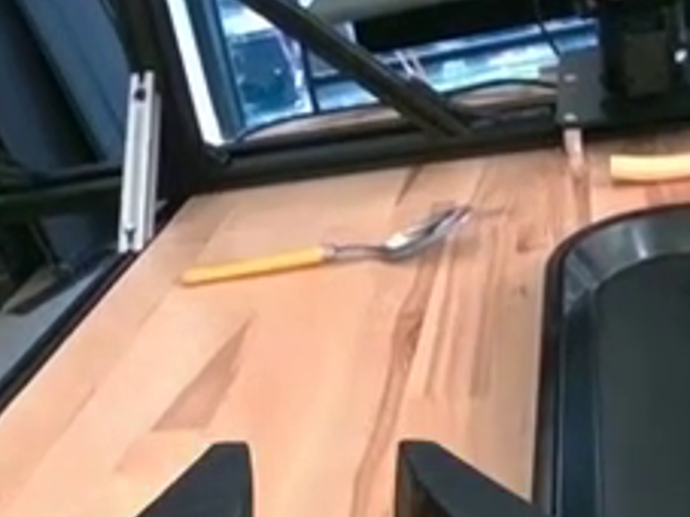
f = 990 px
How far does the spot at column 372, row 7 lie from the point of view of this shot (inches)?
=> ~45.2 inches
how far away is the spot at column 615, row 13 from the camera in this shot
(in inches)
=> ~28.1 inches
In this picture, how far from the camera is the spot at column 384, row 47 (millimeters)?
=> ~1168 millimeters
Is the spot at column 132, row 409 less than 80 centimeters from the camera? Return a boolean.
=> true
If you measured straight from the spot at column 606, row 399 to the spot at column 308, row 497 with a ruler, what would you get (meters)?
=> ~0.136 meters
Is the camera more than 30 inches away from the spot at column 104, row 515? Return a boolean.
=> false
